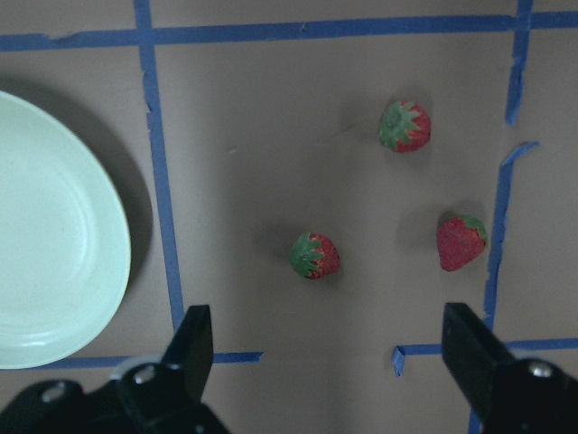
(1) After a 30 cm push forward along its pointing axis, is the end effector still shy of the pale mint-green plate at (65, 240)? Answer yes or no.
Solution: no
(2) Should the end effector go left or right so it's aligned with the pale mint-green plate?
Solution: left
